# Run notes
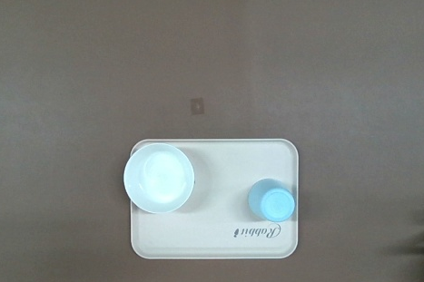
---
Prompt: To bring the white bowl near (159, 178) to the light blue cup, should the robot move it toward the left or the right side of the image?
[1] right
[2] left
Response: 1

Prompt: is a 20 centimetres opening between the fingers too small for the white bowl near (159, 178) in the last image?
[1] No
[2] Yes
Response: 1

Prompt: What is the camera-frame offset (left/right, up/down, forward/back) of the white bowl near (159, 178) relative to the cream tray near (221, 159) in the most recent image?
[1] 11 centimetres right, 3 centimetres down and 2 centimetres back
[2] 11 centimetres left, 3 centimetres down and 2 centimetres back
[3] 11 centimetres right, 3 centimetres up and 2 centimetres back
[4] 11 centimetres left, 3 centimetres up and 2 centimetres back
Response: 2

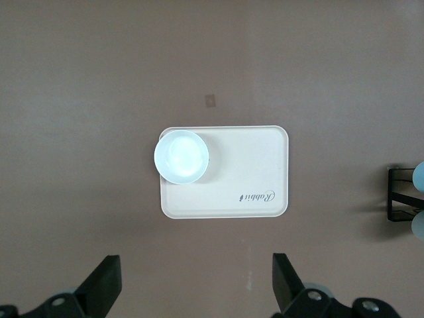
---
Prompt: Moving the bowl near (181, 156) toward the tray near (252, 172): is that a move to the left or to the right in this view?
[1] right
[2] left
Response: 1

